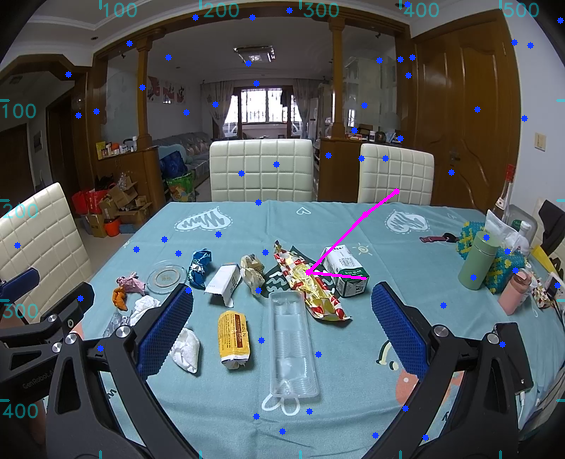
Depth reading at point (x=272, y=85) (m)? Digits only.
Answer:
4.63
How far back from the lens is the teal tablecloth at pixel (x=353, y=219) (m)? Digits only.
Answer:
0.61
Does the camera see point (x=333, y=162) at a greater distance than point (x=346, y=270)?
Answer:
Yes.
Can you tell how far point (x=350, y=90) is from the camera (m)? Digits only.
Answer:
2.15
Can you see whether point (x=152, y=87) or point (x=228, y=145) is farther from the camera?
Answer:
point (x=152, y=87)
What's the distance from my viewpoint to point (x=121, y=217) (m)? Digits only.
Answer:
1.98
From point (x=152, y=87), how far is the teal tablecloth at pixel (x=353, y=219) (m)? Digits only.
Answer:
4.11
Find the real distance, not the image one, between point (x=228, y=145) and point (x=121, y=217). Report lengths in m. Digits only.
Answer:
2.02
